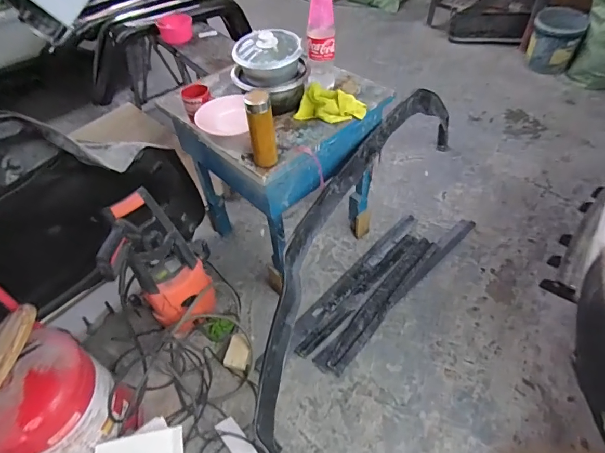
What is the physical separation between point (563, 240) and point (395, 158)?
960 mm

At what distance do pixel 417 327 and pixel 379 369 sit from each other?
0.774ft

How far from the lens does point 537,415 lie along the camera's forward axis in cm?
132.7

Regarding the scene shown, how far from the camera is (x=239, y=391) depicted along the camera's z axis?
1473mm

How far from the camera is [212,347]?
5.169 feet

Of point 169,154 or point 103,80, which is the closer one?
point 169,154

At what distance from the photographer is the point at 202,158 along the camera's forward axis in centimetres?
157.7

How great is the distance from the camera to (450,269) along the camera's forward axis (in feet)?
5.734

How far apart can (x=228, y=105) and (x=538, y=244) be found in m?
1.456

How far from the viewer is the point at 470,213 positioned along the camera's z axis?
6.480ft

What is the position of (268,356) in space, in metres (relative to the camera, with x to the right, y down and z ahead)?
(-0.103, 0.395, 1.215)

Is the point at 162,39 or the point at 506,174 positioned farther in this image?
the point at 506,174

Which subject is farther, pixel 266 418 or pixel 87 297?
pixel 87 297

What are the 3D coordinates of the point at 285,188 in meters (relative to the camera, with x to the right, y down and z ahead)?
(-0.056, -0.123, 1.292)

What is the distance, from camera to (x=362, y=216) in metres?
1.812

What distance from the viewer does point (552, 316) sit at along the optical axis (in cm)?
151.7

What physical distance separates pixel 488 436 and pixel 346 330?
584mm

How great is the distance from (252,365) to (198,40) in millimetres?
1457

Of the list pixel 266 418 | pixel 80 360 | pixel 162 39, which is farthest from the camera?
pixel 162 39

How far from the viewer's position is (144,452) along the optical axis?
1121 mm

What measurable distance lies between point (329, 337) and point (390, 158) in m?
1.106

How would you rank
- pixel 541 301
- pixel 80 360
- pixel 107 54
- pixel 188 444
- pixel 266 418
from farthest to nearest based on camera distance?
pixel 107 54, pixel 541 301, pixel 188 444, pixel 266 418, pixel 80 360

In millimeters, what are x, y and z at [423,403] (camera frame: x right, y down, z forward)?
(429, 631, 1425)
